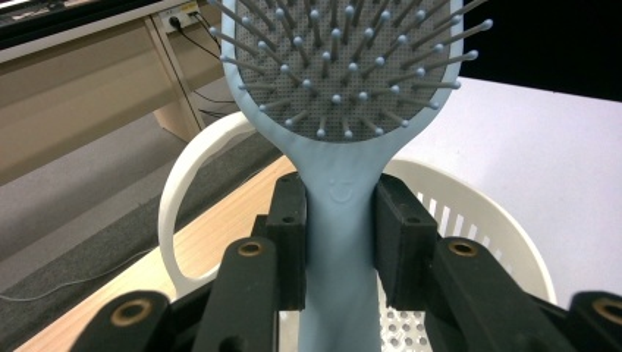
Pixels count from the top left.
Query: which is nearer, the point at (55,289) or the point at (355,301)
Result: It looks like the point at (355,301) is nearer.
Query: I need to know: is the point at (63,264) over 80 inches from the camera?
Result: No.
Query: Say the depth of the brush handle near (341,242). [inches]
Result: Roughly 3.7 inches from the viewpoint.
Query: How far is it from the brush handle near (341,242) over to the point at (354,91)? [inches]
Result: About 1.7 inches.
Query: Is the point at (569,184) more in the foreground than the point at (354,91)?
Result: No.
